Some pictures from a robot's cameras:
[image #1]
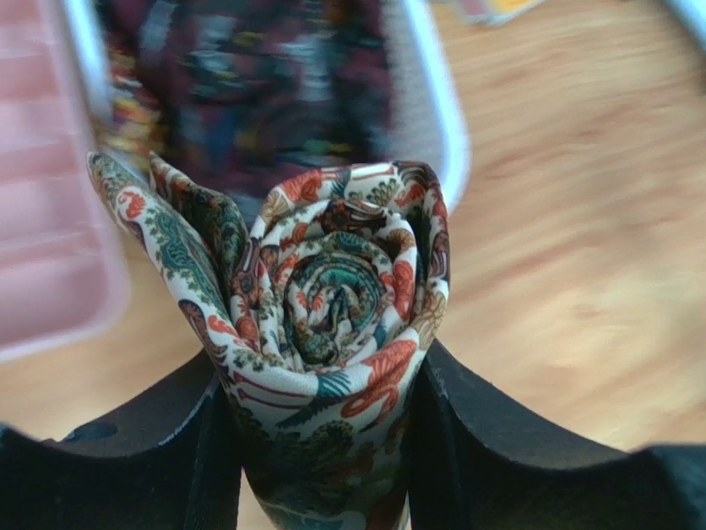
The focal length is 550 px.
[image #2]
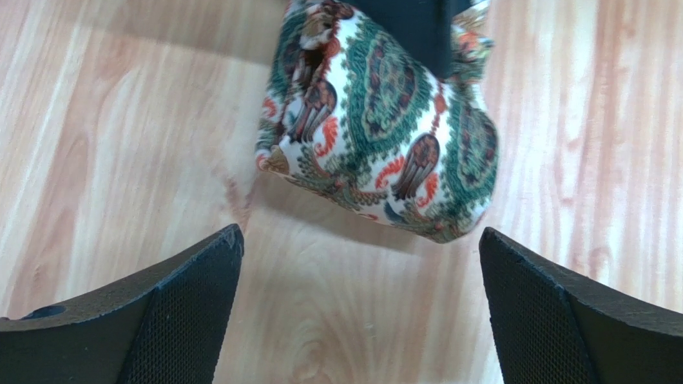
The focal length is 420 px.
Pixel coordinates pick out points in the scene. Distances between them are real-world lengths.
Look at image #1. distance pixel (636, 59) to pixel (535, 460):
70.9 centimetres
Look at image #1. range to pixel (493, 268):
52.2 centimetres
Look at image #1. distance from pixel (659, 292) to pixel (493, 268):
21.1 centimetres
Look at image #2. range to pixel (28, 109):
16.0 centimetres
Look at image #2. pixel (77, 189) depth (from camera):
15.8 centimetres
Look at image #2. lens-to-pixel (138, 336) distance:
8.3 centimetres
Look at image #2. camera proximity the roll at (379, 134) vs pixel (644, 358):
pixel (644, 358)
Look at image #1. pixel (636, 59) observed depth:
64.5 centimetres
